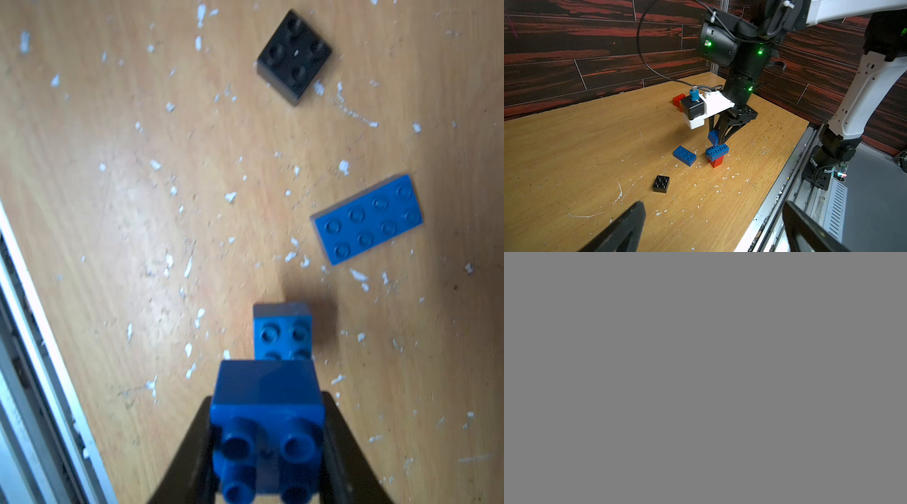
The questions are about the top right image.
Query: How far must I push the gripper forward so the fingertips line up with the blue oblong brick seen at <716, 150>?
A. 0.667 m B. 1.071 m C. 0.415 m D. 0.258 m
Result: D.
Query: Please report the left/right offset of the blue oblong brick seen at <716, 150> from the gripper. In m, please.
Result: 0.019 m to the right
